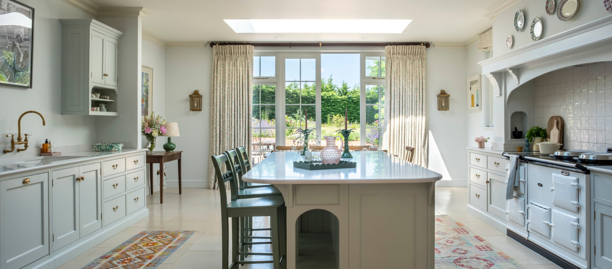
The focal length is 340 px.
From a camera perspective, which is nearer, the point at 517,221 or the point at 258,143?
the point at 517,221

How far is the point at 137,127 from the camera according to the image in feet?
14.0

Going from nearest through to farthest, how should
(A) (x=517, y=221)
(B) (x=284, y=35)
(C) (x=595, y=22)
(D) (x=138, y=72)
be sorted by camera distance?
1. (C) (x=595, y=22)
2. (A) (x=517, y=221)
3. (D) (x=138, y=72)
4. (B) (x=284, y=35)

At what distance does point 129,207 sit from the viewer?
3.90 metres

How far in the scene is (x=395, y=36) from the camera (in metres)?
5.66

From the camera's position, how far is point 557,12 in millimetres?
3090

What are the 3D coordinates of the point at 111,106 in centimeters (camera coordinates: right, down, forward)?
(-243, -36, 424)

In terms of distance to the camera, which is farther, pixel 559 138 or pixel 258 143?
pixel 258 143

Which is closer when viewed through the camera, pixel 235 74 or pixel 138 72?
pixel 138 72

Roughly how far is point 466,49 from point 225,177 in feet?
17.3

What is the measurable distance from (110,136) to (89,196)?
128 centimetres

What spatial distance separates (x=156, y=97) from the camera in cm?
577

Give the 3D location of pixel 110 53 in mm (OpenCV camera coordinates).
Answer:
(-2331, -961, 4039)

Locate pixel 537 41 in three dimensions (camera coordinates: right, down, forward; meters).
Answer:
(2.20, -0.89, 3.23)

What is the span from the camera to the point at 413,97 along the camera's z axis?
5.98 m

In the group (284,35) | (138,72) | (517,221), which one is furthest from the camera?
(284,35)

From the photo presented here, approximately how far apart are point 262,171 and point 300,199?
407mm

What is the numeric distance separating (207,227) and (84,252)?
1.16 metres

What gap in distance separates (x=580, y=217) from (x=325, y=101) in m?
4.45

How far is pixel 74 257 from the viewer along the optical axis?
2947 millimetres

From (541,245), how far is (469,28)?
3.44 metres

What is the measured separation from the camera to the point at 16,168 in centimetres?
240

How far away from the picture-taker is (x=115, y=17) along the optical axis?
429 cm
